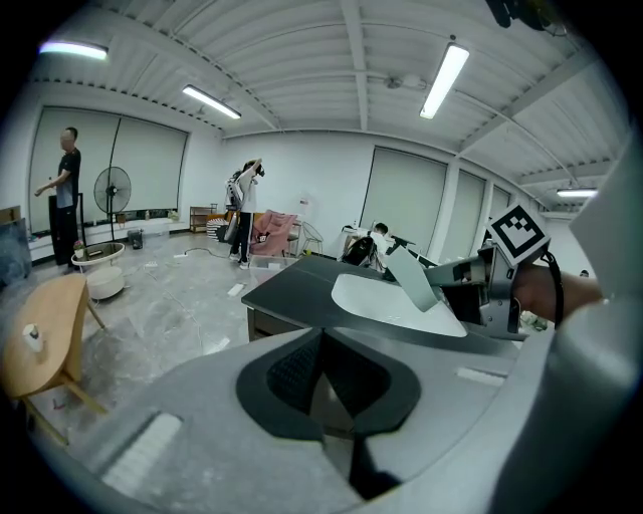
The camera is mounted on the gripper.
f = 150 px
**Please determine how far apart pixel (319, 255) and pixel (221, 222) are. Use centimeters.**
Somewhere around 247.1 cm.

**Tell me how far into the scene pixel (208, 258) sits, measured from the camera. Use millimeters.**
Roughly 2097 mm.

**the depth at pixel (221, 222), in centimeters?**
The camera is 318.4 cm from pixel (221, 222).

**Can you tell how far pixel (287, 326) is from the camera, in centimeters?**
It's 29.8 cm away.

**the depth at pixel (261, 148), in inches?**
121.0 in from the camera.

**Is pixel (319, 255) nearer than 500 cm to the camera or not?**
yep

